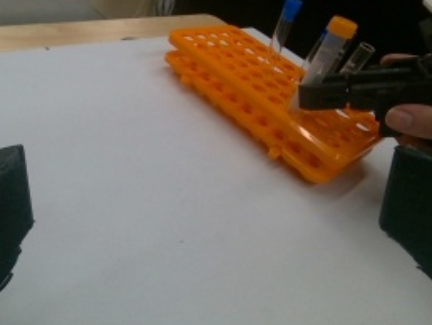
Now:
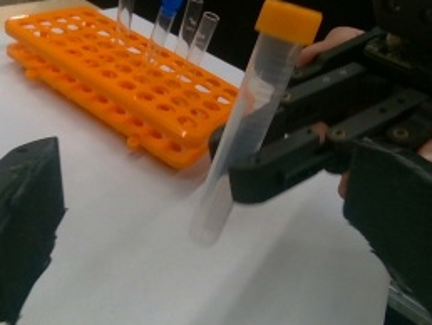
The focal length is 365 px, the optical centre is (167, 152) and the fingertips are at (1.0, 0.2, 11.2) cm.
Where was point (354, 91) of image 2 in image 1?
out of view
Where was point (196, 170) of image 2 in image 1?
[331, 187]
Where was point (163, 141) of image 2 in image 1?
[301, 155]
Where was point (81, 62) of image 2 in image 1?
[234, 75]
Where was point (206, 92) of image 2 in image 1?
[346, 117]
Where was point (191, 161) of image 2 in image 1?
[327, 178]
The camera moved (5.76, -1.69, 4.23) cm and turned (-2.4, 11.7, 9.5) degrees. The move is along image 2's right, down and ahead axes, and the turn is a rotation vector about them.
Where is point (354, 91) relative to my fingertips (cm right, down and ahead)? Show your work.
Match in image 1: out of view, so can't triangulate
Depth ≈ 18.4 cm
Right of the camera = (x - centre x) * depth / focal length = (354 - 167) * 18.4 / 365 = 9.4 cm
Down from the camera = (y - centre y) * depth / focal length = (91 - 152) * 18.4 / 365 = -3.1 cm
From the fingertips = (right, down, depth) - fingertips = (9.4, -3.1, 18.4) - (1.0, 0.2, 11.2) = (8.4, -3.3, 7.2) cm
Would closing now pinch that exact spot? no
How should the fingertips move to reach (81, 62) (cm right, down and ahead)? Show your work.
Match in image 1: (234, 75)
Lens distortion: small
With the camera's turn undone = (234, 75) rotated by (2.4, -11.7, -9.5) degrees = (145, 56)
Shift in x = 145 - 81 = 64 px
Pixels from centre = 145 - 167 = -22 px
Depth = (focal length * move right - pixels from centre * move ahead) / shift = (365 * 5.76 - (-22) * 4.23) / 64 = (2102.4 - (-93.06)) / 64 = 2195.46 / 64 = 34.3 cm
Right of the camera = (x - centre x) * depth / focal length = (81 - 167) * 34.3 / 365 = -8.1 cm
Down from the camera = (y - centre y) * depth / focal length = (62 - 152) * 34.3 / 365 = -8.5 cm
From the fingertips = (right, down, depth) - fingertips = (-8.1, -8.5, 34.3) - (1.0, 0.2, 11.2) = (-9.1, -8.7, 23.1) cm
Would closing now pinch that exact spot? no
